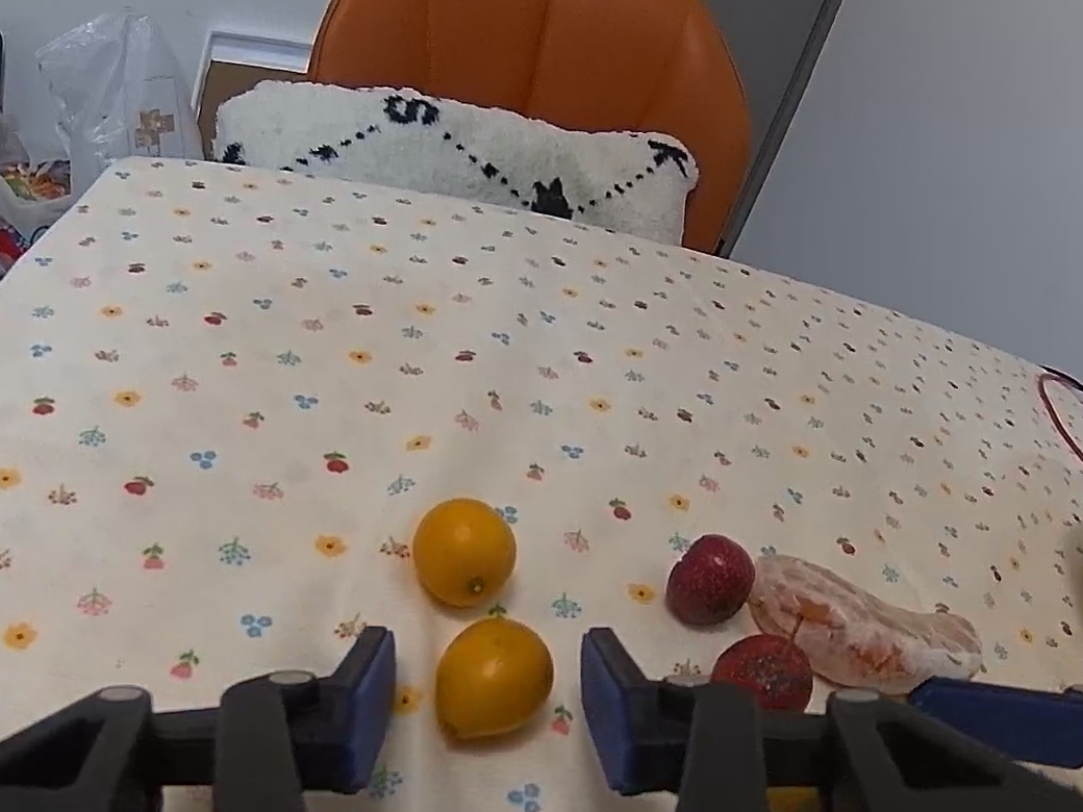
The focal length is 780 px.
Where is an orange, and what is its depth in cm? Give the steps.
Pixel: (463, 549)
Edges: (464, 499), (464, 607)
Size in pixels = 607 − 499 = 108 px
Actual size ≈ 2.6 cm
Distance from the camera = focal length × actual size ÷ size in pixels = 780 × 2.6 ÷ 108 = 18.8 cm
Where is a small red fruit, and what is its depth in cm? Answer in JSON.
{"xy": [764, 666], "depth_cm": 17.6}
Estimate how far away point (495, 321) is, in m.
0.298
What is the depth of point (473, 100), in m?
0.739
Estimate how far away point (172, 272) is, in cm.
26.7
